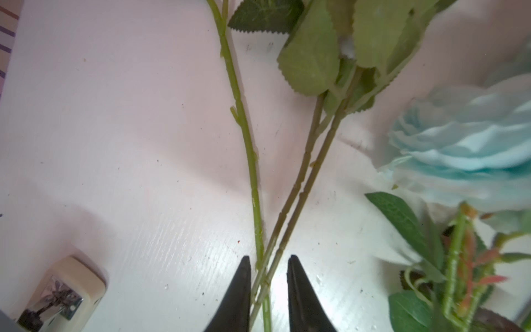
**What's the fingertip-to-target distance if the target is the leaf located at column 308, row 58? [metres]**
0.097

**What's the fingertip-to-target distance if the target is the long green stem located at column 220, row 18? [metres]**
0.140

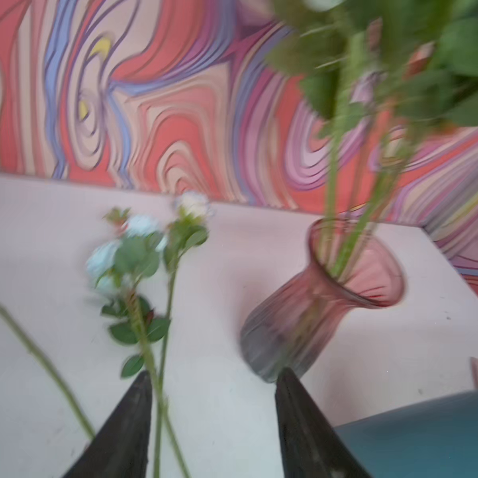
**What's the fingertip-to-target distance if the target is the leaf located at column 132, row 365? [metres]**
0.289

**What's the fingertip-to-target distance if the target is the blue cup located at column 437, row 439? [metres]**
0.221

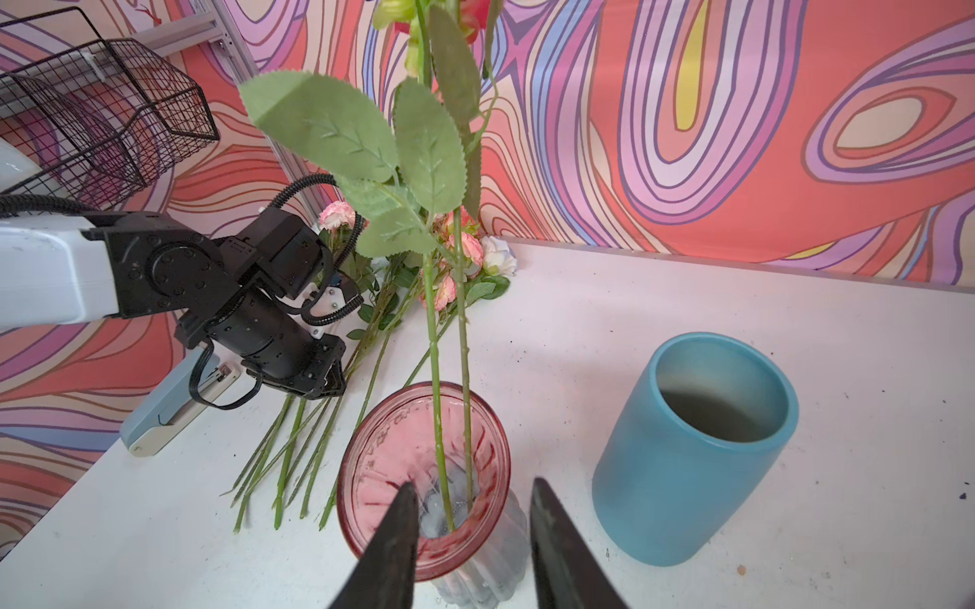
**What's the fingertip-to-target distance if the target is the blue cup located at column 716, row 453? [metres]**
0.149

